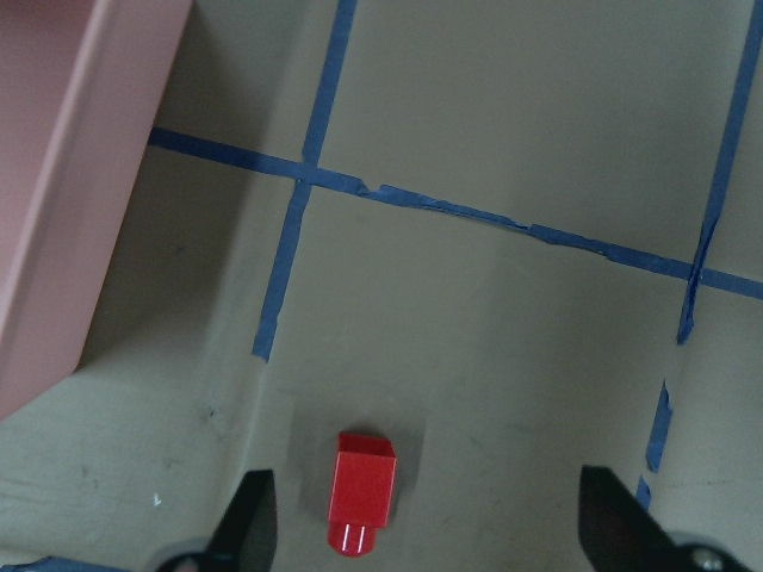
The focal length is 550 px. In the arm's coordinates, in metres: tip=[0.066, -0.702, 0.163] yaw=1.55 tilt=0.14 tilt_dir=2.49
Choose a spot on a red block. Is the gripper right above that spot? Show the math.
Red block: pixel (366, 461)
Going straight down, the gripper lands at: (383, 393)
Offset right in the picture ~ -0.012 m
Offset up in the picture ~ -0.029 m
Picture right, in the arm's axes = (cos(yaw), sin(yaw)) = (cos(1.55), sin(1.55)) = (0.021, 1.000)
Picture up, in the arm's axes = (-sin(yaw), cos(yaw)) = (-1.000, 0.021)
Move = offset right * picture right + offset up * picture up = -0.012 * (0.021, 1.000) + (-0.029) * (-1.000, 0.021) = (0.029, -0.013) m
Target = tip + move = (0.066, -0.702) + (0.029, -0.013) = (0.095, -0.715) m
Distance to move = sqrt(0.029**2 + (-0.013)**2) = 0.032 m
Lined up (within 0.02 m)? 0.032 >= 0.02, so no
